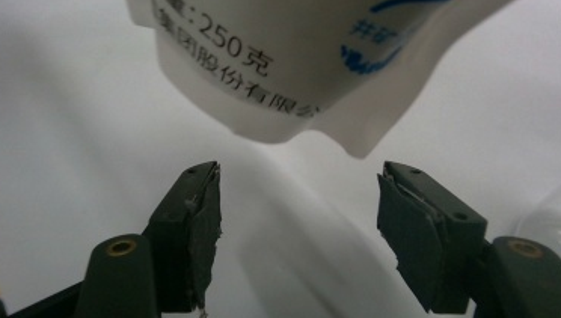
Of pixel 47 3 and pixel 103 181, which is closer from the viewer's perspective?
pixel 103 181

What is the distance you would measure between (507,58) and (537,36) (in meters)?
0.032

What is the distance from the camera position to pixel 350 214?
5.00 inches

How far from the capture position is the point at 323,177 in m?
0.138

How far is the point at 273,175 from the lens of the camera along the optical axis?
138mm

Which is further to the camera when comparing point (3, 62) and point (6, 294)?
point (3, 62)

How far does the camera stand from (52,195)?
13.3cm

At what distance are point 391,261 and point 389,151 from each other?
0.051m

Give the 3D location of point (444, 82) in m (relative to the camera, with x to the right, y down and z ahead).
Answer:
(0.086, -0.040, 0.174)

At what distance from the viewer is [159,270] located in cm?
6.7

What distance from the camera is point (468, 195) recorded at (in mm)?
133

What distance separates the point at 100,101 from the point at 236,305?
0.414 feet

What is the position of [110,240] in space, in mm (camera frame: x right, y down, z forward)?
(-34, 16, 64)

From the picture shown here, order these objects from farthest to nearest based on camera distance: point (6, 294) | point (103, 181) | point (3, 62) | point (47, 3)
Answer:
point (47, 3) → point (3, 62) → point (103, 181) → point (6, 294)

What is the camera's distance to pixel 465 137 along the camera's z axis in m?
0.151

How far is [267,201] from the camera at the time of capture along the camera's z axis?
5.16 inches

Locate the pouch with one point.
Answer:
(308,47)

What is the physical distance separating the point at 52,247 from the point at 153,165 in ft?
0.159
